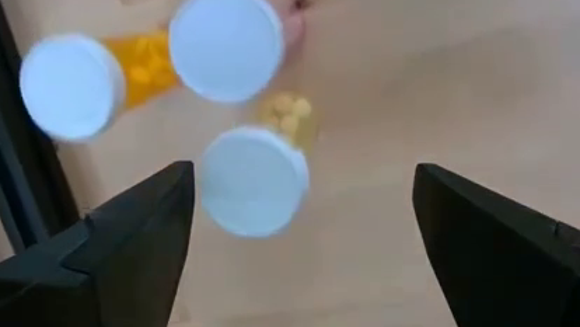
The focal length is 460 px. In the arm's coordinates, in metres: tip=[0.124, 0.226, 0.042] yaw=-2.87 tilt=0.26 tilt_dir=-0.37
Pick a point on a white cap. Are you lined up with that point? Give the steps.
White cap: at (70, 72)
Where the gripper would land: (332, 130)
Offset right in the image ≈ -0.058 m
Offset up in the image ≈ 0.027 m
Image right, in the arm's axes = (cos(yaw), sin(yaw)) = (cos(-2.87), sin(-2.87)) = (-0.963, -0.268)
Image up, in the arm's axes = (-sin(yaw), cos(yaw)) = (0.268, -0.963)
Move = offset right × image right + offset up × image up = -0.058 × (-0.963, -0.268) + 0.027 × (0.268, -0.963) = (0.063, -0.010) m
Goal = tip + move = (0.124, 0.226) + (0.063, -0.010) = (0.187, 0.216) m
Distance to move = √(0.063² + (-0.010)²) = 0.064 m
Lined up (within 0.02 m)? 0.064 ≥ 0.02, so no
